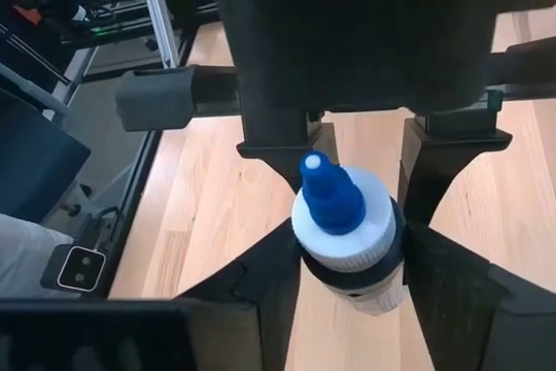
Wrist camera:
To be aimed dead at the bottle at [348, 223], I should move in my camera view up.
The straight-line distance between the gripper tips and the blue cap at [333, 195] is 0.03 m.
